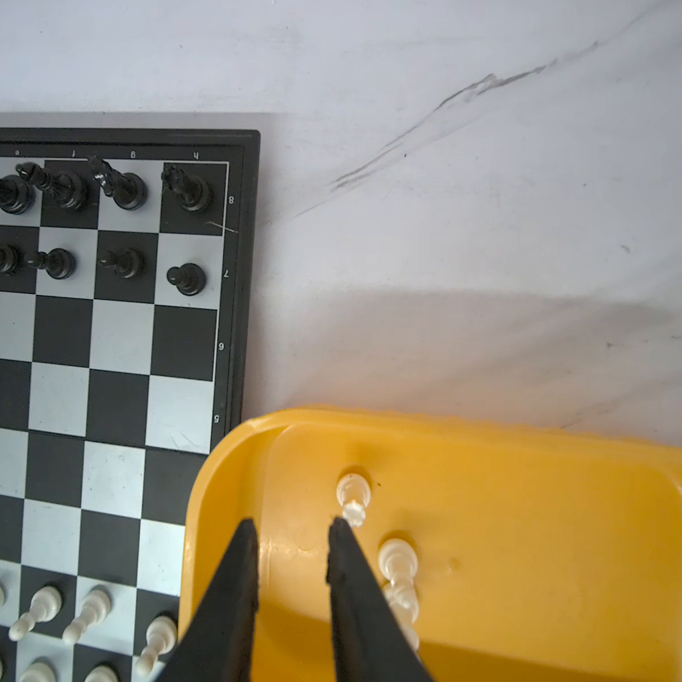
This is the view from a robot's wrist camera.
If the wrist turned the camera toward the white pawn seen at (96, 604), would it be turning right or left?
Left.
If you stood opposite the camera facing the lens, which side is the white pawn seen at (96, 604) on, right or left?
Right.
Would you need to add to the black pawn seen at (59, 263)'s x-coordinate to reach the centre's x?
Yes.
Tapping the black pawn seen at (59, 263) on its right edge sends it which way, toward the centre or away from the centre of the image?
Away from the centre.
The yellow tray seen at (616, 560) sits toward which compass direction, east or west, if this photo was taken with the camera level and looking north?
East.
